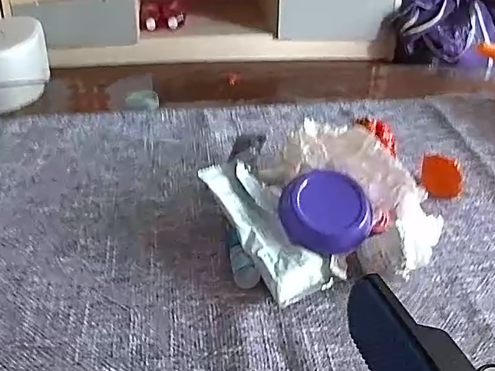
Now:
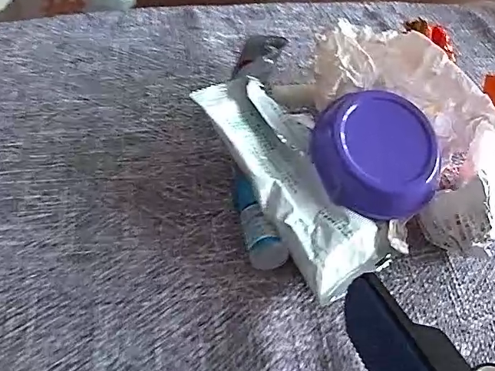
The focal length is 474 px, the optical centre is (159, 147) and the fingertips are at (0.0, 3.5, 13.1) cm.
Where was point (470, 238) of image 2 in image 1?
[391, 267]
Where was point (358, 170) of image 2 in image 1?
[308, 221]
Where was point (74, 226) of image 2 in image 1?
[115, 260]
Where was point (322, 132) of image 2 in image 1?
[285, 198]
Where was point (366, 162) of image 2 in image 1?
[314, 217]
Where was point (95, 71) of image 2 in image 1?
[129, 157]
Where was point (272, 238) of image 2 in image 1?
[249, 265]
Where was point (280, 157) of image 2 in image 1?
[256, 214]
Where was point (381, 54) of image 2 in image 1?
[332, 144]
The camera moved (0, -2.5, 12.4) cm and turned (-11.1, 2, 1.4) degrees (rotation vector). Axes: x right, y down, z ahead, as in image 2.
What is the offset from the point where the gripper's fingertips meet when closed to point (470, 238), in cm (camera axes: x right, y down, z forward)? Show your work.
Match in image 1: (391, 267)
Lens distortion: too large to triangulate
Depth: about 20.4 cm
Right of the camera: about 16.1 cm
Down from the camera: about 4.7 cm
From the fingertips = (right, down, depth) - fingertips = (16.1, 4.7, 20.4) - (0.0, 3.5, 13.1) = (16.1, 1.2, 7.3) cm
Between the fingers? no
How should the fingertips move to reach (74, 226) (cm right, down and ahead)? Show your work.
Match in image 1: (115, 260)
Lens distortion: small
With the camera's turn undone = (115, 260) rotated by (11.1, -2, -1.4) degrees = (101, 168)
Disparity in y = 168 - 226 = -58 px
Pixels from centre = 168 - 147 = 21 px
Depth = (focal length * move down - pixels from centre * move ahead) / disparity = (474 * (-2.5) - 21 * 12.4) / (-58) = (-1185 - 260.4) / (-58) = -1445.4 / (-58) = 24.9 cm
Right of the camera: about -4.6 cm
Down from the camera: about 4.2 cm
From the fingertips = (right, down, depth) - fingertips = (-4.6, 4.2, 24.9) - (0.0, 3.5, 13.1) = (-4.6, 0.7, 11.8) cm
Between the fingers? no
